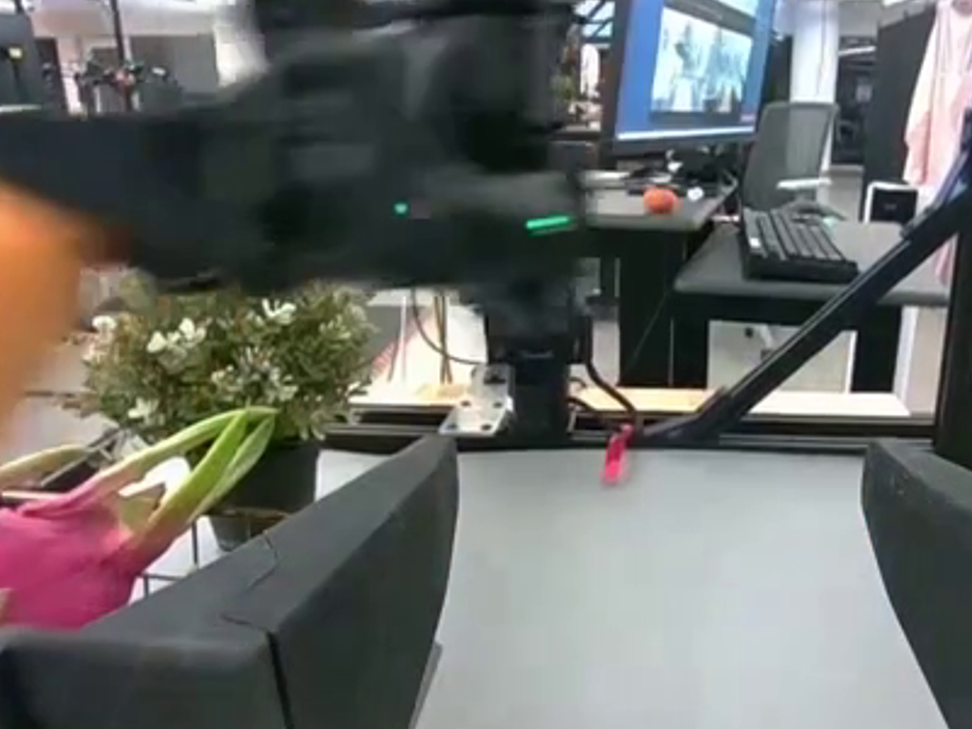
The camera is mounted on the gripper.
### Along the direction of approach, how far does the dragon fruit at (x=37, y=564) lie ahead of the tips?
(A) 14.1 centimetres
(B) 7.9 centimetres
A

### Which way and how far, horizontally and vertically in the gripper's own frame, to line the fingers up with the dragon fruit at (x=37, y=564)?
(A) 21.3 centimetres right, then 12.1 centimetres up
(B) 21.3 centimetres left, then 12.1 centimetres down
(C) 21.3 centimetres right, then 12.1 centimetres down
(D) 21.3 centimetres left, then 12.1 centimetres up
B

